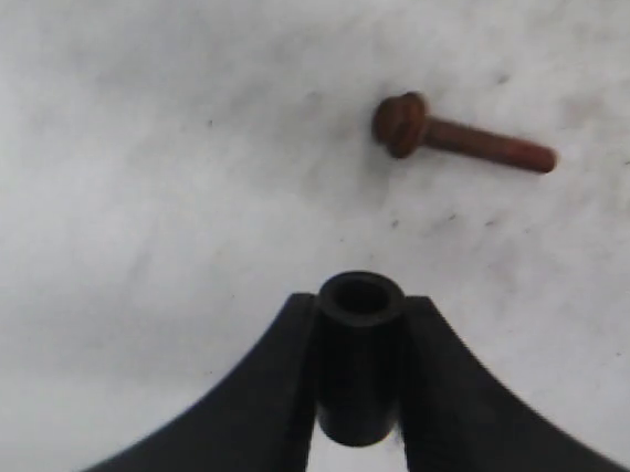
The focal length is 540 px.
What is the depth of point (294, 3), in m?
0.15
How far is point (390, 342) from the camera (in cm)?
10.3
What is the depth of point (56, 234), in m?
0.14
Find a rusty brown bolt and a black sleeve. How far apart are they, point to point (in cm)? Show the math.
Rusty brown bolt: pixel (459, 139), depth ~ 17.6 cm
Black sleeve: pixel (359, 370), depth ~ 10.4 cm
Gap across the image ~ 6.0 cm
Depth gap = 17.6 - 10.4 = 7.2 cm
Straight-line distance = sqrt(gap across the image**2 + depth gap**2) = sqrt(6.0**2 + 7.2**2) = 9.4 cm
